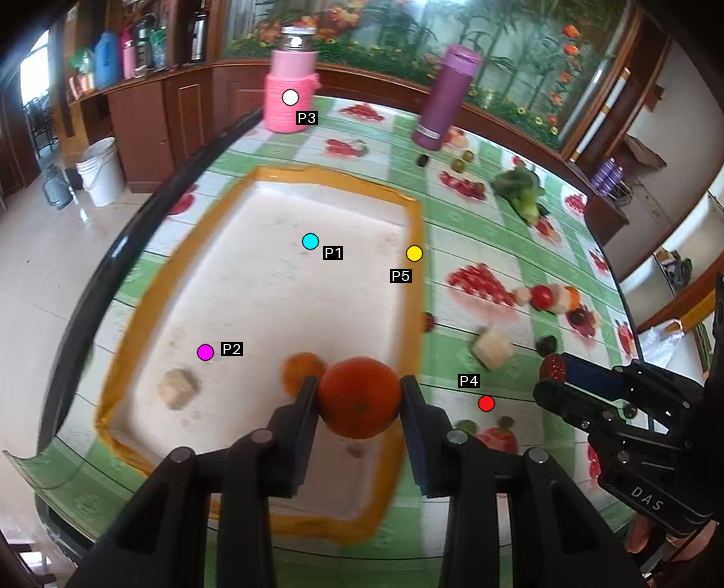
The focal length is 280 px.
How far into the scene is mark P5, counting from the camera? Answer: 24.2 centimetres
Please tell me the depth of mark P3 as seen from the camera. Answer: 31.4 centimetres
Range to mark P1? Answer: 25.9 centimetres
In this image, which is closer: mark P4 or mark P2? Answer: mark P2
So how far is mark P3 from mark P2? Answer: 37.2 centimetres
